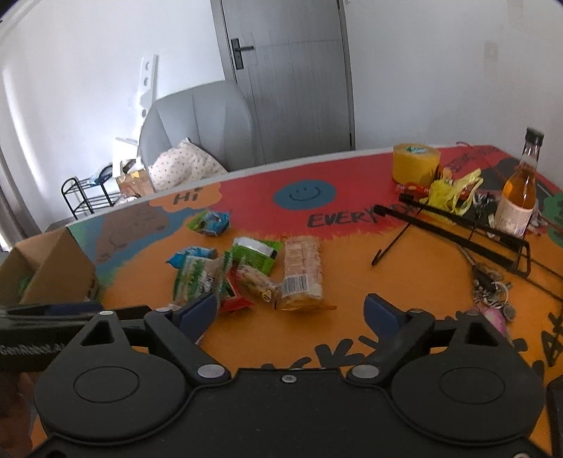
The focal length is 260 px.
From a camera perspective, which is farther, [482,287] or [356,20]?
[356,20]

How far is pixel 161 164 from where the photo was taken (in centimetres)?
86.3

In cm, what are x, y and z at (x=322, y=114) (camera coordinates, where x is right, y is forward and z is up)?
(24.7, 181.7, 88.2)

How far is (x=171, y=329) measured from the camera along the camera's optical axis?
0.07 meters

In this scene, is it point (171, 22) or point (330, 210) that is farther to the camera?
point (171, 22)

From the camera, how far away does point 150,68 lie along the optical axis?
1404mm

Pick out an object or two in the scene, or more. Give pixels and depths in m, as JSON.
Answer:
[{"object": "orange worktop", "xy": [352, 261], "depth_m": 0.284}, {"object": "cracker pack", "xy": [303, 271], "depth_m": 0.249}]

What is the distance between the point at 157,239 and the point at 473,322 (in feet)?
1.33

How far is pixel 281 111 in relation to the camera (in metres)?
1.78

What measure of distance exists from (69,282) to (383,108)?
1.53 m

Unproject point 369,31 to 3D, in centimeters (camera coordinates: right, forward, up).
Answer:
(45.5, 111.5, 113.2)

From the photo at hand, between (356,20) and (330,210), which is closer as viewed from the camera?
(330,210)

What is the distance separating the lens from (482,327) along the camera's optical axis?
0.224ft

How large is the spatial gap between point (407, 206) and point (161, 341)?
0.36m

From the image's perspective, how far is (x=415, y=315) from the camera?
8.5cm

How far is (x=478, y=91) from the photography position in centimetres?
55.2

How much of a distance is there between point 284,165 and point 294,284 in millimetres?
324

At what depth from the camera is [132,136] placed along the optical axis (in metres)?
1.66
